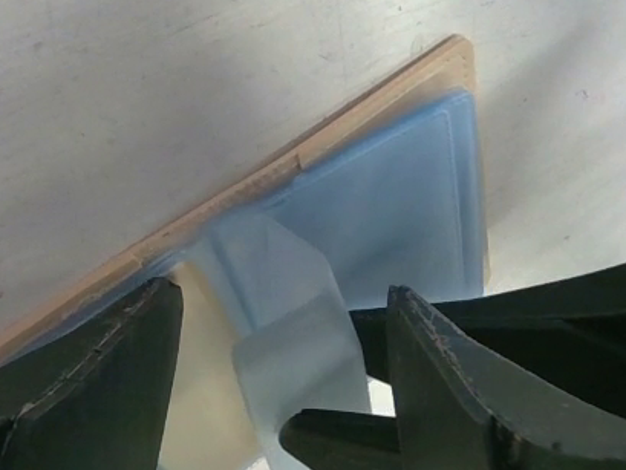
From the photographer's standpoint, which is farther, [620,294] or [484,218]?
[484,218]

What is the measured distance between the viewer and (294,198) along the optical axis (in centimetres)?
16.5

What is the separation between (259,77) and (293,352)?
0.070 meters

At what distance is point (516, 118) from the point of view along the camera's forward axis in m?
0.210

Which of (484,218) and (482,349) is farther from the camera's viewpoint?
(484,218)

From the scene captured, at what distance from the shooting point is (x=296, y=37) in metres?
0.143

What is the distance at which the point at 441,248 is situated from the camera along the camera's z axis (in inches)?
8.38

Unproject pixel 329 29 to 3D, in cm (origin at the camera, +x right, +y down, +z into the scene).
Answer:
(0.4, -4.6, 14.7)

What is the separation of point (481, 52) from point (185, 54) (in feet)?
0.296

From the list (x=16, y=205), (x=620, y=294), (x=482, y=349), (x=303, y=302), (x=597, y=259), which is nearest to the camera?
(x=482, y=349)

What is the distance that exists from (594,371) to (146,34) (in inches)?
4.99

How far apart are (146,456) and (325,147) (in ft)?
0.272

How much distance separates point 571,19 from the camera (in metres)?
0.199

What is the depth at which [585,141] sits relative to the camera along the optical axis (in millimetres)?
246

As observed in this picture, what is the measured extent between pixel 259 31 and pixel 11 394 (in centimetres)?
8.6

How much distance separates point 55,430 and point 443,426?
0.162 feet

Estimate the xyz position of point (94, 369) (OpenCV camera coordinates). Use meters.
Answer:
(-0.031, 0.019, 0.093)

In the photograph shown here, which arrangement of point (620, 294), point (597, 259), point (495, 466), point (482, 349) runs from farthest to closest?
point (597, 259) → point (620, 294) → point (482, 349) → point (495, 466)

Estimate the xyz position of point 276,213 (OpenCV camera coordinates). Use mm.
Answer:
(-9, -5, 164)

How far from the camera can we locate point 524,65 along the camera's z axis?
0.198m

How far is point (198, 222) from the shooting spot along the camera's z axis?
0.503 ft

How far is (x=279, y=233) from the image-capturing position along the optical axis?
16.6 centimetres

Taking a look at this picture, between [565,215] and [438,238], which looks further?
[565,215]
